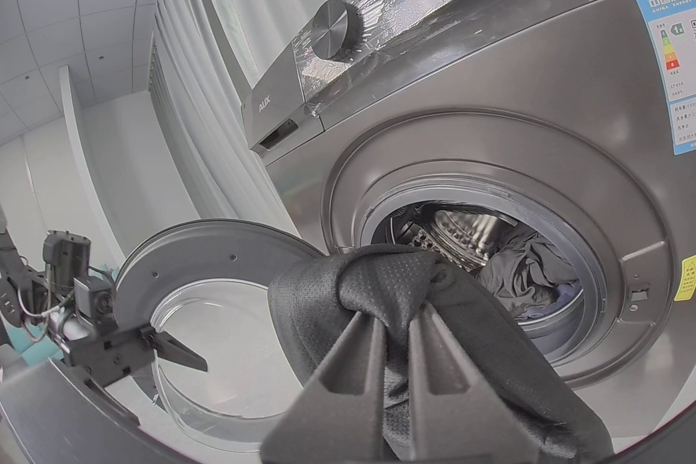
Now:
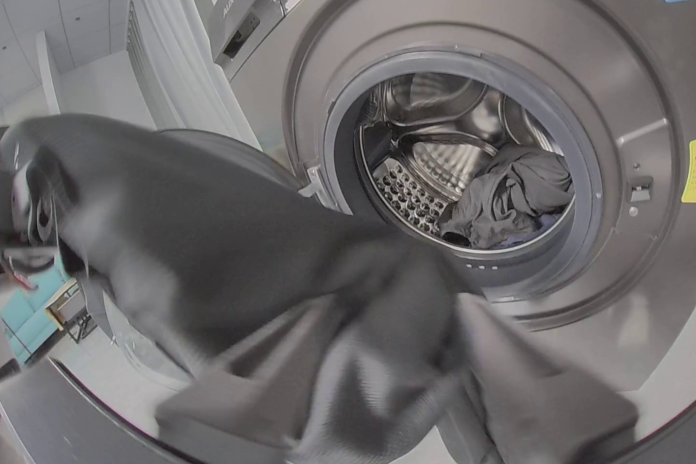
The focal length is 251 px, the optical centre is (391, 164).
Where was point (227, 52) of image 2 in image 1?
[263, 144]
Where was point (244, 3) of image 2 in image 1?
[282, 108]
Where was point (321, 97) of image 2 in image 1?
[358, 201]
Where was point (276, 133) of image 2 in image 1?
[312, 221]
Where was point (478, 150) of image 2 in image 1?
[499, 220]
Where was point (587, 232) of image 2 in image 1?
[594, 322]
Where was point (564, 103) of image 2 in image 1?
[575, 232]
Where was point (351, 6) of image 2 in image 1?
[386, 134]
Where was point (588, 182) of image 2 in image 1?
[595, 287]
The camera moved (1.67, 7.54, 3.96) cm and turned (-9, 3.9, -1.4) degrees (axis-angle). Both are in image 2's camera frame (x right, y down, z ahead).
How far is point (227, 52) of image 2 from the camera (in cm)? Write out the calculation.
Match in image 1: (263, 144)
Lens distortion: too large to triangulate
Estimated depth: about 32.7 cm
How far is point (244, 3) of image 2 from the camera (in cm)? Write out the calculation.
Match in image 1: (282, 108)
Lens distortion: too large to triangulate
Estimated depth: about 25.1 cm
